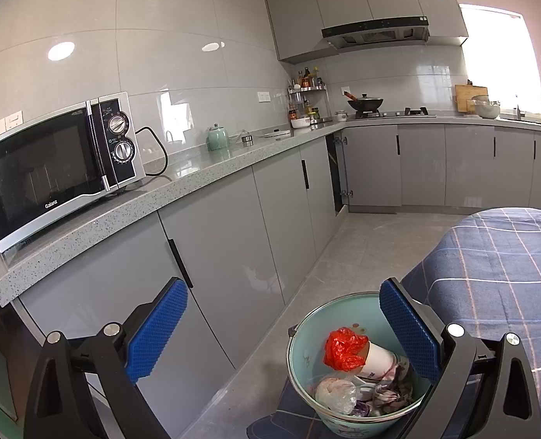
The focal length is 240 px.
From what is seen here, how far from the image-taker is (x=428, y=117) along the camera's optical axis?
4.491 feet

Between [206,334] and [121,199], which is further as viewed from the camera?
[206,334]

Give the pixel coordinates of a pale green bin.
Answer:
(302, 347)

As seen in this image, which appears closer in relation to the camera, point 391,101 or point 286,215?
point 286,215

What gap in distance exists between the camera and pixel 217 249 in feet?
2.322

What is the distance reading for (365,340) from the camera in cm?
34.8

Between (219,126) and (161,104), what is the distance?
44.8 centimetres

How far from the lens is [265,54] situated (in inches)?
70.51

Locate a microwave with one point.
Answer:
(56,168)

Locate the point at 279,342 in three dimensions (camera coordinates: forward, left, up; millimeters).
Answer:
(975, -35, -549)

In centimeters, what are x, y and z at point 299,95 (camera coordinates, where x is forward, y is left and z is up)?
(214.8, -27.9, 122.8)

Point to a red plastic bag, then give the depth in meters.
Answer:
(342, 349), 0.332 meters

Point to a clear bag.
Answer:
[335,391]

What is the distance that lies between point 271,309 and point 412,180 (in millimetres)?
1475

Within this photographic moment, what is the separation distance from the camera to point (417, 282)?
398mm

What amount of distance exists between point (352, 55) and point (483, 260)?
2.372 m

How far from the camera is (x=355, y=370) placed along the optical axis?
315 millimetres

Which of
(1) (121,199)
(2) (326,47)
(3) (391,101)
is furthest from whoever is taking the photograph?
(3) (391,101)

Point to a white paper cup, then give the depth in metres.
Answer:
(379, 358), 0.321 metres

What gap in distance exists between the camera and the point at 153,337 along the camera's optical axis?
0.262ft

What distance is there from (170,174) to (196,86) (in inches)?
35.22

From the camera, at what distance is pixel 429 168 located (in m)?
1.536

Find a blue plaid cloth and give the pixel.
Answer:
(515, 269)
